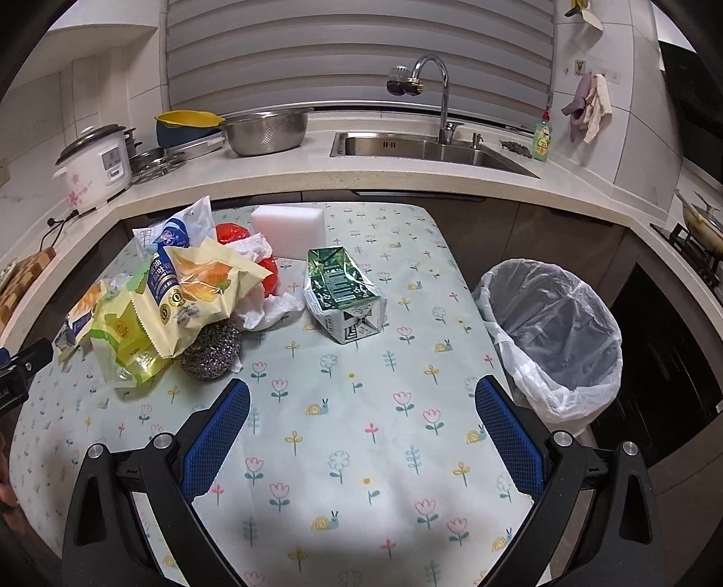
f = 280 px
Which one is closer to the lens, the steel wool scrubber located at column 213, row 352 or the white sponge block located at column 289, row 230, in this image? The steel wool scrubber
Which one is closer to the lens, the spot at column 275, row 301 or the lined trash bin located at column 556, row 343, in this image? The spot at column 275, row 301
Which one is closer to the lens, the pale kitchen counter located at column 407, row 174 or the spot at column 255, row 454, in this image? The spot at column 255, row 454
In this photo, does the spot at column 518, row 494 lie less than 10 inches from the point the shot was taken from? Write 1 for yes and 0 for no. 1
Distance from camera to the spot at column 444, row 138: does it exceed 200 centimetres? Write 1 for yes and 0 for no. 0
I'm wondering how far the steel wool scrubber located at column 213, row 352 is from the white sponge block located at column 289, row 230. Approximately 8 inches
